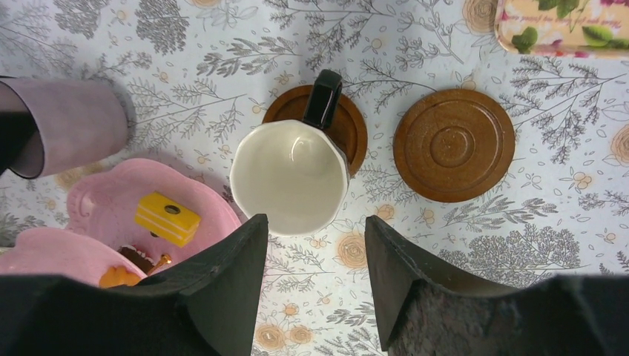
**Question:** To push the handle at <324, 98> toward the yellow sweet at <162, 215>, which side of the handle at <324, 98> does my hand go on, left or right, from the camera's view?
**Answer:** right

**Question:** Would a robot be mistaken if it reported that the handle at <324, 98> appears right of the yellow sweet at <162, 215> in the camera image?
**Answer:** no

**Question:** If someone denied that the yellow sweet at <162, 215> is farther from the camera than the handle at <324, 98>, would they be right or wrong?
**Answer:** wrong

